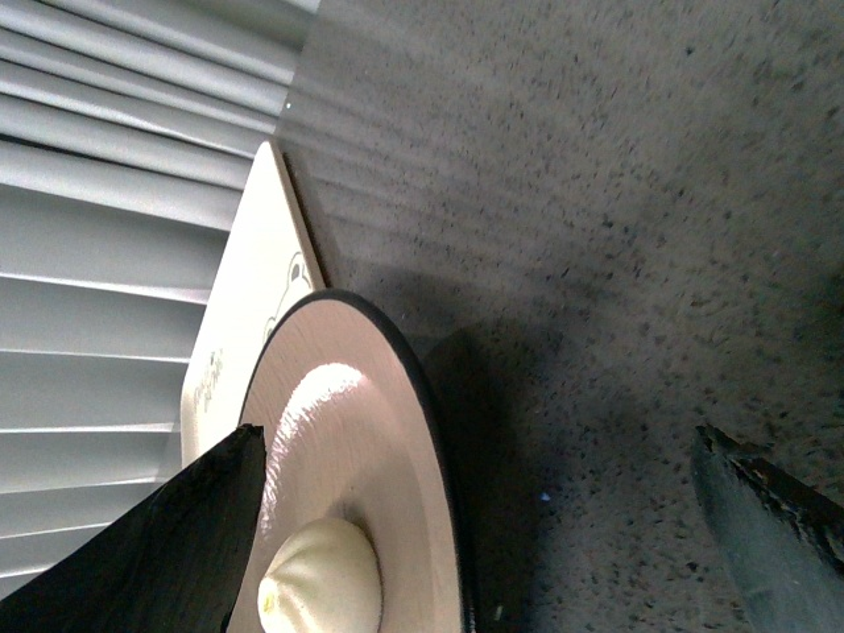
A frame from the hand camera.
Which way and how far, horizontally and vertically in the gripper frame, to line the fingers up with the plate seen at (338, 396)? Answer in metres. 0.047 m left; 0.081 m down
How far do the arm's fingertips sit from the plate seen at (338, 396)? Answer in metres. roughly 0.150 m
